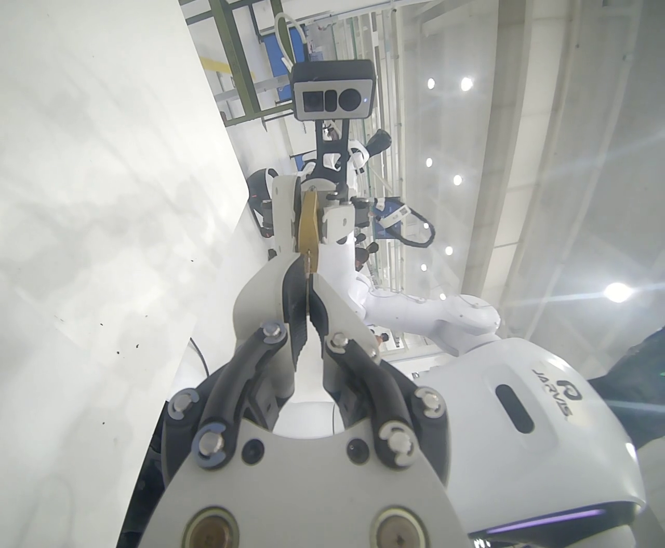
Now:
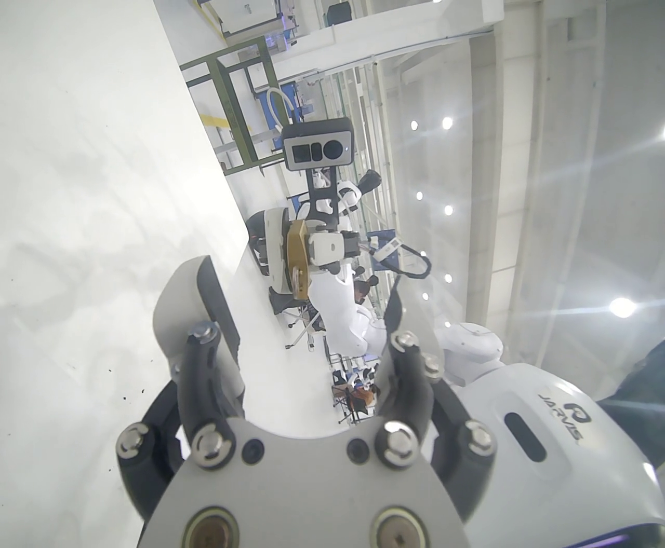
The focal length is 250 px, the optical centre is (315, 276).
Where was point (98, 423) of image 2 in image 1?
[92, 378]
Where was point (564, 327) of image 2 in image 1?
[556, 307]
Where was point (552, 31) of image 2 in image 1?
out of view
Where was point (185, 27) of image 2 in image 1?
out of view
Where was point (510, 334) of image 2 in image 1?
[502, 310]
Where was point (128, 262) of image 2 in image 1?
[119, 213]
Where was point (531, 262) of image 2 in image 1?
[534, 240]
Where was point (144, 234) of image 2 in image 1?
[136, 183]
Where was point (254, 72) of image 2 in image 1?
[259, 11]
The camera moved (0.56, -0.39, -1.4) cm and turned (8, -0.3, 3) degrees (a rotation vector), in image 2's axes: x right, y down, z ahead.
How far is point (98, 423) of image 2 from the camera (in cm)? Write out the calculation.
Match in image 1: (92, 378)
Lens distortion: too large to triangulate
Estimated depth ≈ 18.2 cm
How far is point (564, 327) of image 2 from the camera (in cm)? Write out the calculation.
Match in image 1: (556, 307)
Lens distortion: too large to triangulate
Estimated depth ≈ 379.6 cm
